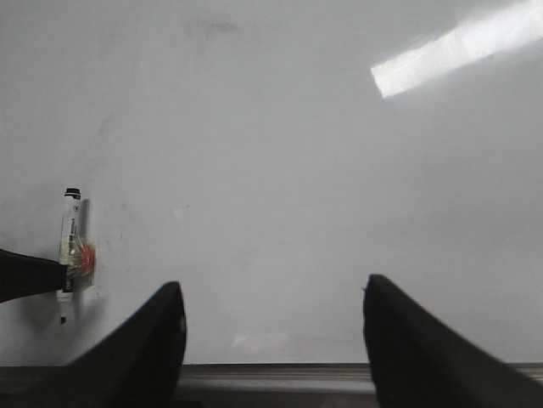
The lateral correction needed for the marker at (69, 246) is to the left.
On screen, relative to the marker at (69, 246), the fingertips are lower.
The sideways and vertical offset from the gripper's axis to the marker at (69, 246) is 8.2in left and 5.1in down.
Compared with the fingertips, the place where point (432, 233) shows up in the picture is higher.
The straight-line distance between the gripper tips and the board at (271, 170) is 9.7in.
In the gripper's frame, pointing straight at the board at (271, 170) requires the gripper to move down.
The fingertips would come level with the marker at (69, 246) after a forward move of 11.4in.
